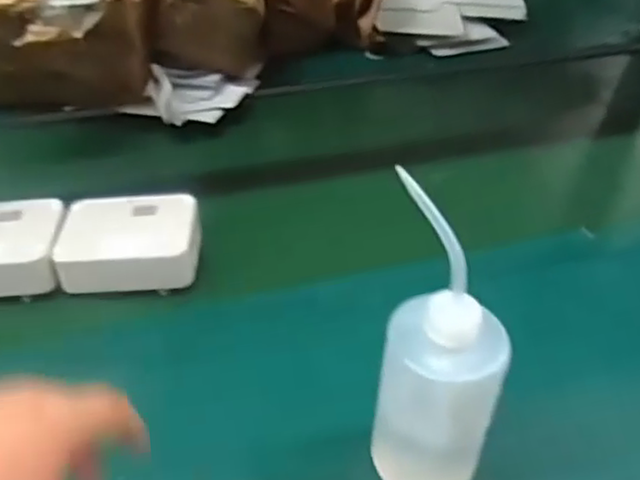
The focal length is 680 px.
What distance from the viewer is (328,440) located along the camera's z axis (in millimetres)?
544

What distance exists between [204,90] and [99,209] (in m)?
0.306

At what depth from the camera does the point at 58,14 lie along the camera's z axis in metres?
0.810

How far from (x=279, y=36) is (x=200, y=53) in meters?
0.151

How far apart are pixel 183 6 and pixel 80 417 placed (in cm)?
70.0

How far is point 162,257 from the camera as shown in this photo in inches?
24.83

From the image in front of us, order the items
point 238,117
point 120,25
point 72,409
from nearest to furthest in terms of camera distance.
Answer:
point 72,409 < point 120,25 < point 238,117

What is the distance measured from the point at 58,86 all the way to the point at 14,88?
0.182ft

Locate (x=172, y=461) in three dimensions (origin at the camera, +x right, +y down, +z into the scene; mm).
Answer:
(-109, 163, 508)

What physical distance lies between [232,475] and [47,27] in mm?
572

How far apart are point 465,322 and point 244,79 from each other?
0.645m

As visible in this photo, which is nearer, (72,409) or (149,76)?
(72,409)

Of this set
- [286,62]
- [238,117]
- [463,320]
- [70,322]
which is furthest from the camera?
[286,62]

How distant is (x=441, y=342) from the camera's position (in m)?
0.421

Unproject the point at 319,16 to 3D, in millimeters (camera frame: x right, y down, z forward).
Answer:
(-1, -340, 1027)

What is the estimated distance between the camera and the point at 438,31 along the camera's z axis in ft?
3.478

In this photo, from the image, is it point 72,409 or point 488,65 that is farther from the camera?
point 488,65

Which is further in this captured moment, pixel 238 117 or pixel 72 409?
pixel 238 117

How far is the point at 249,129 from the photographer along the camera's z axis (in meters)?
1.017

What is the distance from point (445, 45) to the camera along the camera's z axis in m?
1.071

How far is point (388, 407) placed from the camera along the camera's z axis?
0.468m

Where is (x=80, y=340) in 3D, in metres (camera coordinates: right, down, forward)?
(-0.203, 0.084, 0.577)

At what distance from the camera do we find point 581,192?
81.2 cm
